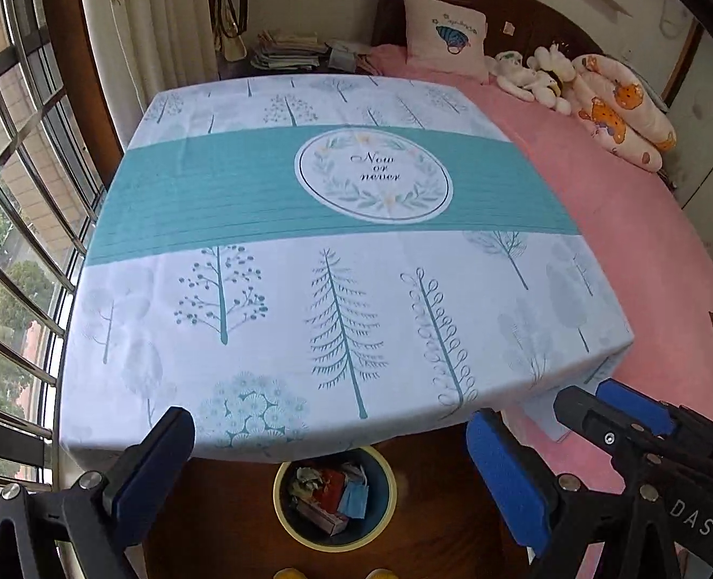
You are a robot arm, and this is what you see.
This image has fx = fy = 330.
| the surface at column 182, row 296 depth estimate (cm) | 27.1 |
| distance camera to the surface at column 389, row 293 (cm) | 30.5 |
| farther target (the surface at column 88, row 399, the surface at column 161, row 89) | surface at column 161, row 89 |
| the surface at column 480, row 302 vs the surface at column 539, row 241 farther | surface at column 539, row 241 |
| the surface at column 594, row 431 observed depth (cm) | 10.7 |
| 3D distance between the surface at column 539, row 241 and the surface at column 88, row 399 (cm) | 53.1 |
